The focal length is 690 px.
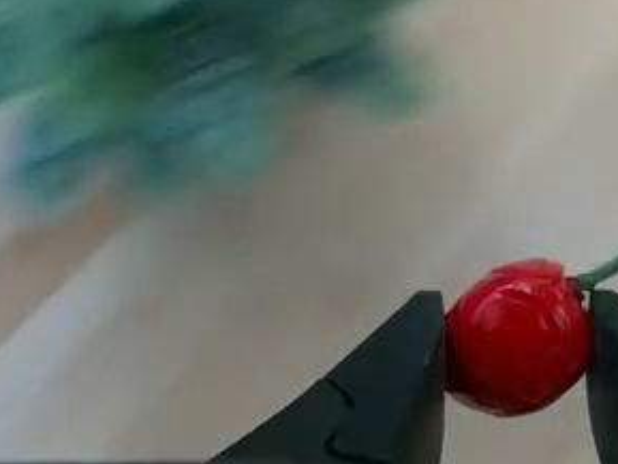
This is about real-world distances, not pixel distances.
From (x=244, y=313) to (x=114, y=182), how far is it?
0.06 metres

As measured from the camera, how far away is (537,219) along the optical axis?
240 millimetres

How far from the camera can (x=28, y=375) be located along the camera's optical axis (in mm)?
229

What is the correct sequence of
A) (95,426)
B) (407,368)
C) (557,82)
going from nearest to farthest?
(407,368)
(95,426)
(557,82)

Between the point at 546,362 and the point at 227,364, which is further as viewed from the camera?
the point at 227,364

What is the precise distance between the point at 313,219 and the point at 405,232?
1.24 inches

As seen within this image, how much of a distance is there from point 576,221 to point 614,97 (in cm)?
5.4

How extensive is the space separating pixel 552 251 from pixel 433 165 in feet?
0.17

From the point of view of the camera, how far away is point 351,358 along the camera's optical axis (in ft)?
0.27

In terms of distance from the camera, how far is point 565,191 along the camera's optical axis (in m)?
0.24

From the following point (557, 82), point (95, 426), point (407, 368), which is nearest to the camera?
point (407, 368)

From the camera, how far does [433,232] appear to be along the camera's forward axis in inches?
9.40

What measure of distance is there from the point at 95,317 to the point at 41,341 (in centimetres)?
1.6

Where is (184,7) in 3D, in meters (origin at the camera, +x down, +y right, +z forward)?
(-0.039, -0.021, 0.126)

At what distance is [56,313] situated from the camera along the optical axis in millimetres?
233

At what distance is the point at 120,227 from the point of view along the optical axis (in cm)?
23.8

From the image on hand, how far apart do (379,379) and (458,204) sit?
0.571 ft

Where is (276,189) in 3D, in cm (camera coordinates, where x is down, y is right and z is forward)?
(-1.5, -1.0, 24.2)

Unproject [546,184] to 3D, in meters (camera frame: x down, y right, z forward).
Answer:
(-0.017, 0.086, 0.243)

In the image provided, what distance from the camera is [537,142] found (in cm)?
24.6

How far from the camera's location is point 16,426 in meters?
0.23

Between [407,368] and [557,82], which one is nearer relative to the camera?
[407,368]

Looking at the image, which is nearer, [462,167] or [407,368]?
[407,368]
